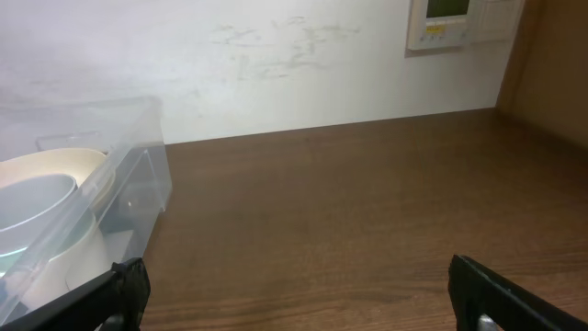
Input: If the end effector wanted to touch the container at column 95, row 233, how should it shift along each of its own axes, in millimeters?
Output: left by 148 millimeters, down by 69 millimeters, forward by 108 millimeters
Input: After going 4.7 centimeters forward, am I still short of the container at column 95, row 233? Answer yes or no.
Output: yes
